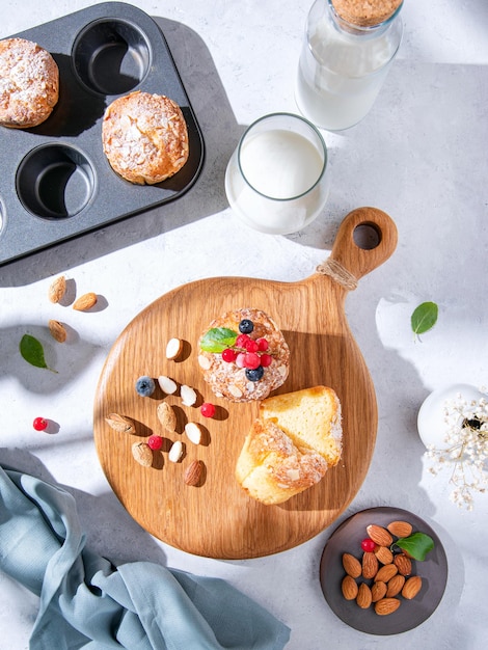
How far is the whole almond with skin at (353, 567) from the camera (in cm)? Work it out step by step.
Opposite edges: (345, 553), (358, 578)
Real size ≈ 2.6 cm
Size in the image = √((358 − 345)² + (578 − 553)²) = 28 px
Focal length ≈ 700 px
Depth = focal length × real size / size in the image = 700 × 2.6 / 28 = 65.0 cm
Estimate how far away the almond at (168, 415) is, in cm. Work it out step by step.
Opposite edges: (161, 402), (173, 432)
Real size ≈ 2.8 cm
Size in the image = √((173 − 161)² + (432 − 402)²) = 32 px
Depth = focal length × real size / size in the image = 700 × 2.8 / 32 = 61.2 cm
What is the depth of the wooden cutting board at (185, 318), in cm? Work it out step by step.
Opposite edges: (384, 212), (152, 535)
Real size ≈ 35.3 cm
Size in the image = √((384 − 152)² + (535 − 212)²) = 398 px
Depth = focal length × real size / size in the image = 700 × 35.3 / 398 = 62.1 cm
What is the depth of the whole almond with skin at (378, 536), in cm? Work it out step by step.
Opposite edges: (368, 525), (390, 546)
Real size ≈ 2.8 cm
Size in the image = √((390 − 368)² + (546 − 525)²) = 30 px
Depth = focal length × real size / size in the image = 700 × 2.8 / 30 = 65.3 cm
